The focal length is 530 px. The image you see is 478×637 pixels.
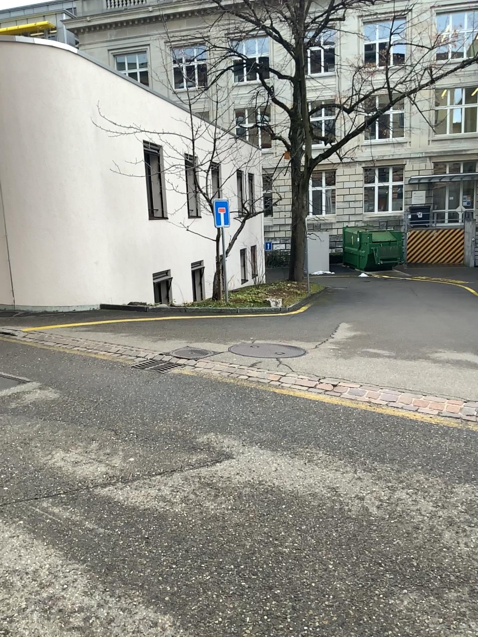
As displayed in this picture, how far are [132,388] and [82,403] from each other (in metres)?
0.56

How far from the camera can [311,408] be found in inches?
175

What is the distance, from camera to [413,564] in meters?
2.42

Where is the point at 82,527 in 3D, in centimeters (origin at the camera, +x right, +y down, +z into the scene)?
(-79, 110, 270)

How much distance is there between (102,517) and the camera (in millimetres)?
2791

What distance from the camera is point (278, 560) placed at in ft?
8.05

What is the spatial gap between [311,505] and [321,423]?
1221 mm

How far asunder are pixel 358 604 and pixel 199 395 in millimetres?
2736

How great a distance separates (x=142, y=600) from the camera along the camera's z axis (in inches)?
86.7

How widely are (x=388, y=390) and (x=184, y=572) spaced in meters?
2.98

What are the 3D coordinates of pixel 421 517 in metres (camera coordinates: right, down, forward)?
(0.97, 1.09, 2.80)

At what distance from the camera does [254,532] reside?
8.74 feet

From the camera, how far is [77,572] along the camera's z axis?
93.0 inches

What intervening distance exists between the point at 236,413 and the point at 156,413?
2.12 ft

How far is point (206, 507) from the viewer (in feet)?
9.49

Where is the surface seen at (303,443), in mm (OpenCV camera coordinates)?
(464, 928, 3744)

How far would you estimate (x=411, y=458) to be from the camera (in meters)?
3.49
